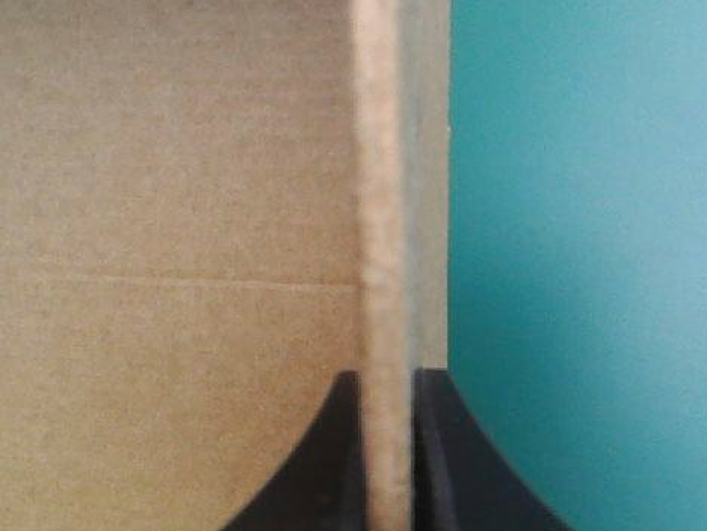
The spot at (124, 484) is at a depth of 19.2 centimeters.
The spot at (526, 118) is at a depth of 33.8 centimeters.
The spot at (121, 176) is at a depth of 17.2 centimeters.
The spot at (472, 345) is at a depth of 32.8 centimeters.
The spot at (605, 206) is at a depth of 31.7 centimeters.
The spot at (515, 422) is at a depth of 31.5 centimeters.
